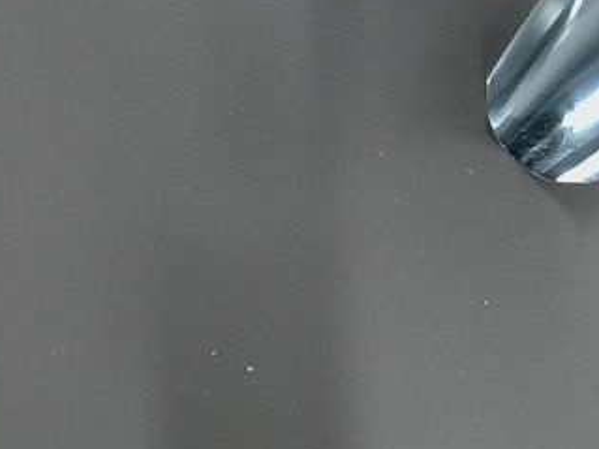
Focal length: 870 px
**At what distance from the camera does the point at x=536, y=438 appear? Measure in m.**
0.407 meters, roughly.

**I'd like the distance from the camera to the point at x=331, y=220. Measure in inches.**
The depth is 16.8 inches.

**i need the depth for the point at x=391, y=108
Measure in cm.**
Depth: 42.7 centimeters.

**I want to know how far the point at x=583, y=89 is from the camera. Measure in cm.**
Around 39.3 centimeters.

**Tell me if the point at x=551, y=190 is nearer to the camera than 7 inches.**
No.

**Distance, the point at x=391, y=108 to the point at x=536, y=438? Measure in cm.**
It's about 17.2 centimeters.

